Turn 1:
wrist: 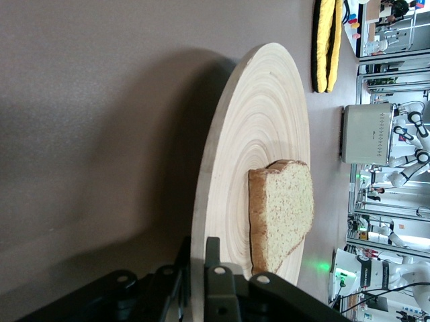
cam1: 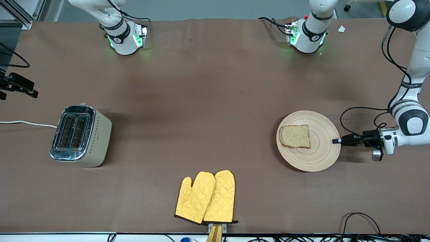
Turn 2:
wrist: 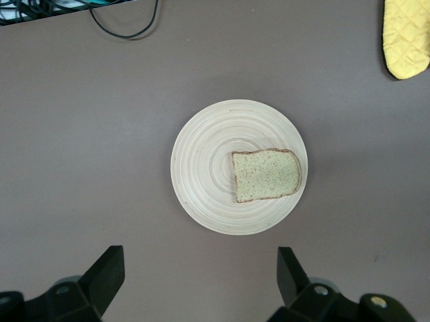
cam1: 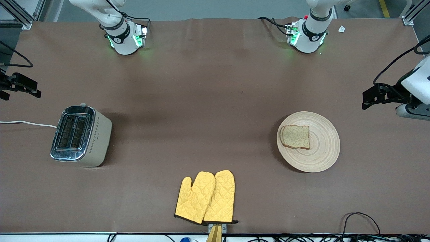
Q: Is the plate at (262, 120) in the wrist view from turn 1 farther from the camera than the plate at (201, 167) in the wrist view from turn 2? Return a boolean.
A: False
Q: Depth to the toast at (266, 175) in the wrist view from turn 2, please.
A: 57.7cm.
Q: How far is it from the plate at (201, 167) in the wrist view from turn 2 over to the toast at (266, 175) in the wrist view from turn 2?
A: 14.6cm.
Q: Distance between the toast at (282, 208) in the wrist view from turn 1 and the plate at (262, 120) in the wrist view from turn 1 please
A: 9.9cm.
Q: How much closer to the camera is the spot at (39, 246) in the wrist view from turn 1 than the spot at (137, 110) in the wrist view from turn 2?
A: 48.7cm.
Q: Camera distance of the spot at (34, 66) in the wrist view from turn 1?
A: 10.8cm.
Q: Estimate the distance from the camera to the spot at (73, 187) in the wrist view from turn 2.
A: 62.7cm.
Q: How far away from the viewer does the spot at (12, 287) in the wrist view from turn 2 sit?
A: 66.6cm.
